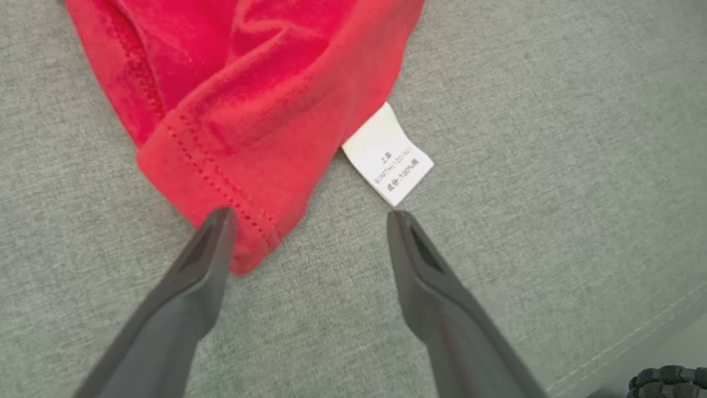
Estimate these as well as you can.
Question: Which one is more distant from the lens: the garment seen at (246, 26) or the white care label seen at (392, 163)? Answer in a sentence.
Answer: The white care label is the farther one.

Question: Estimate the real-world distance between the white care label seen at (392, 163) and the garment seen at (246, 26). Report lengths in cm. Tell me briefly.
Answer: Approximately 7.1 centimeters.

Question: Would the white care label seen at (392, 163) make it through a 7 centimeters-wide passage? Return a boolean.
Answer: True

